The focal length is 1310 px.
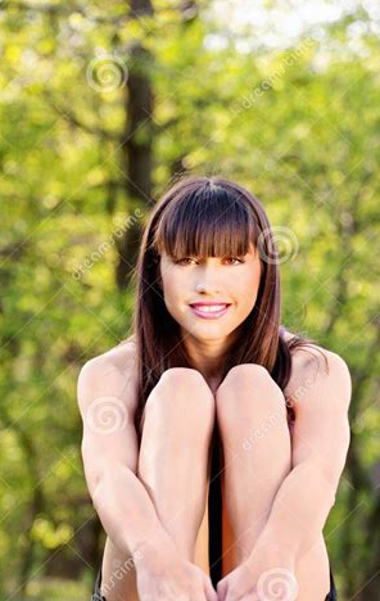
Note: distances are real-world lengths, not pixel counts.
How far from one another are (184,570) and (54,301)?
7930 mm

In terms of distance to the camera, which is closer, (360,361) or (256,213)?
(256,213)

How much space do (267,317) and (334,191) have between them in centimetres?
709

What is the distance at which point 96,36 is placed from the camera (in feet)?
31.1

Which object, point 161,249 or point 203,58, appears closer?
point 161,249

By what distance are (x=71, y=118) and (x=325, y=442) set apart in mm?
8102

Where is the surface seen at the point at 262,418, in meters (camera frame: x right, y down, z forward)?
(0.17, 0.27, 3.02)

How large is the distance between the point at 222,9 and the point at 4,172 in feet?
7.63

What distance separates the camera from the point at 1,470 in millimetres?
11304

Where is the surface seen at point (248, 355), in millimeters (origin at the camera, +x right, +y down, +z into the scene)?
(152, 142, 3399)

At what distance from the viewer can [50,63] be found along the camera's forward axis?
35.3 feet

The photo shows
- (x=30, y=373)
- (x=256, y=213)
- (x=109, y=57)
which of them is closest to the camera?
(x=256, y=213)

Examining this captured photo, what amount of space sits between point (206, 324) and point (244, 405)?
0.36 metres

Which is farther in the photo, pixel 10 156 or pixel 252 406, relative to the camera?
pixel 10 156

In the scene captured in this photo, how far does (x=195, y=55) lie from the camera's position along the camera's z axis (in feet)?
33.7

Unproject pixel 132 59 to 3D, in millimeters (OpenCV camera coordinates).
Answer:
(-393, -1655, 9061)

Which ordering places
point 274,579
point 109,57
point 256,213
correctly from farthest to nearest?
point 109,57 → point 256,213 → point 274,579

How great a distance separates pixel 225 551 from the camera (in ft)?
10.4

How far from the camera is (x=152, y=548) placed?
2.87 metres

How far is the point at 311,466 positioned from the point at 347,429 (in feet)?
0.81

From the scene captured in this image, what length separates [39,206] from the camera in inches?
446

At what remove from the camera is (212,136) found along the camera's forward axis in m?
10.8

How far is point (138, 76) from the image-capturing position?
10677 millimetres
